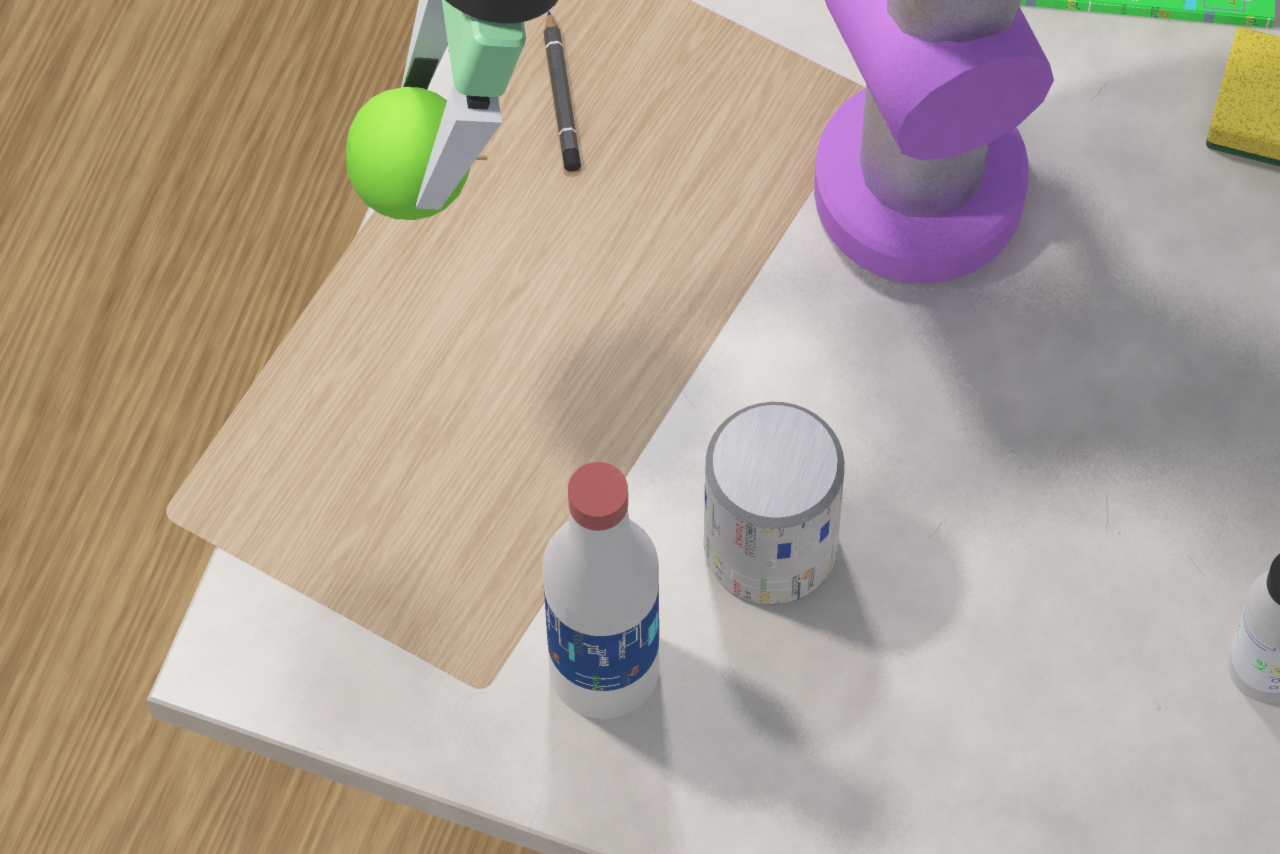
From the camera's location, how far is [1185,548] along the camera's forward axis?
91.58 inches

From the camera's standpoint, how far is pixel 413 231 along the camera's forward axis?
2.415m

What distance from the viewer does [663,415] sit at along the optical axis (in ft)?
7.753

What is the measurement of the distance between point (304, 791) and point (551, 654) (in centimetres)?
98.8

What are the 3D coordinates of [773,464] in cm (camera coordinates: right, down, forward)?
(7.1, 2.0, 222.8)

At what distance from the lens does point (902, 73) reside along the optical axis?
222.2 centimetres

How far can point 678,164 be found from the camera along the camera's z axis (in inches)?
95.80

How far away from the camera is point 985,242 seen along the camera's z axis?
2.374 meters

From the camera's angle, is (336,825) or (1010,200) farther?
(336,825)

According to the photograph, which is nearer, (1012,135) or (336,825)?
(1012,135)

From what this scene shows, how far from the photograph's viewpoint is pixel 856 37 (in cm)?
225.2

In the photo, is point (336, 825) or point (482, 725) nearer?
point (482, 725)

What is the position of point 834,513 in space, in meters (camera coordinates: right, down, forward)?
(0.104, 0.046, 2.245)

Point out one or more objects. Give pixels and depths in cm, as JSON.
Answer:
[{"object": "bottle", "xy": [601, 599], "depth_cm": 215.0}, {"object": "pencil", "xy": [561, 95], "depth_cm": 244.3}]

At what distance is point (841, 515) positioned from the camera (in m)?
2.336

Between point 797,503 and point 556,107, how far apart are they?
0.344 m

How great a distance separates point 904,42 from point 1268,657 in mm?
378

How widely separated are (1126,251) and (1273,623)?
29.3 cm
